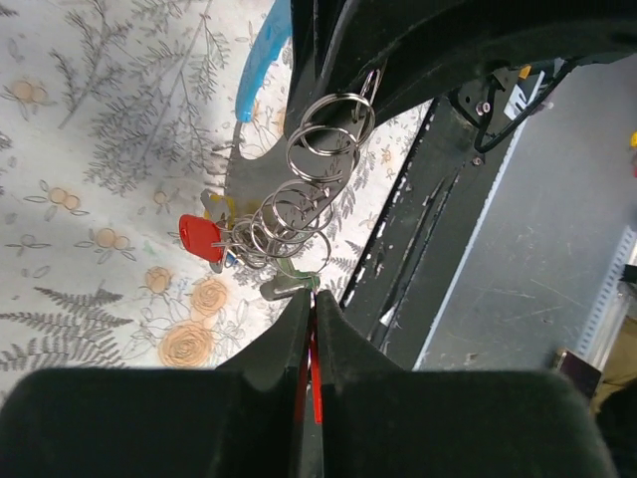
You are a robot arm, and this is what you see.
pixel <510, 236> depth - 46.7 cm
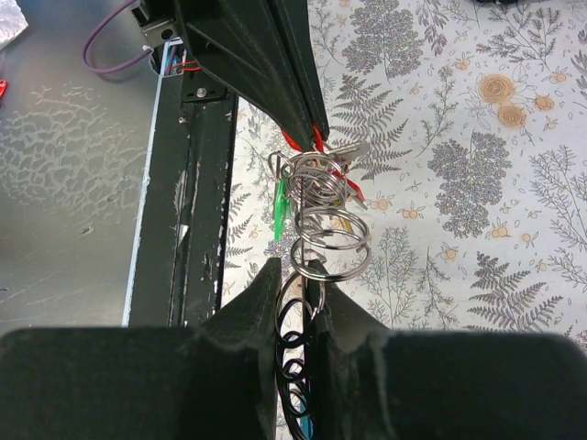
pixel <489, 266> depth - 38.6 cm
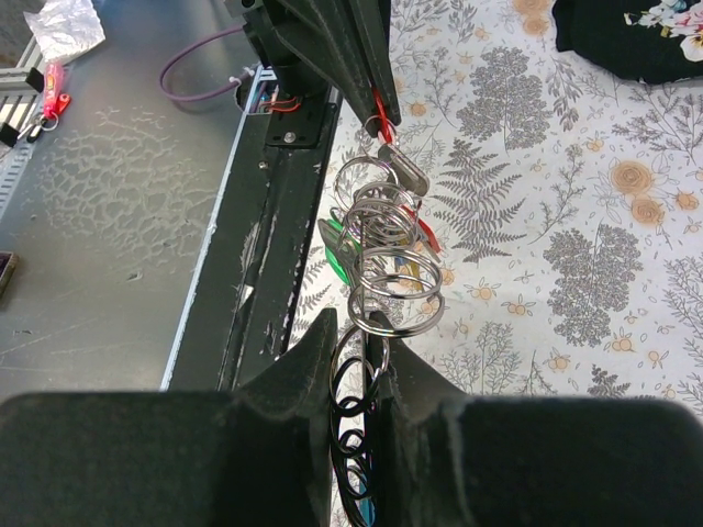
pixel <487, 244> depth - 45.4 cm
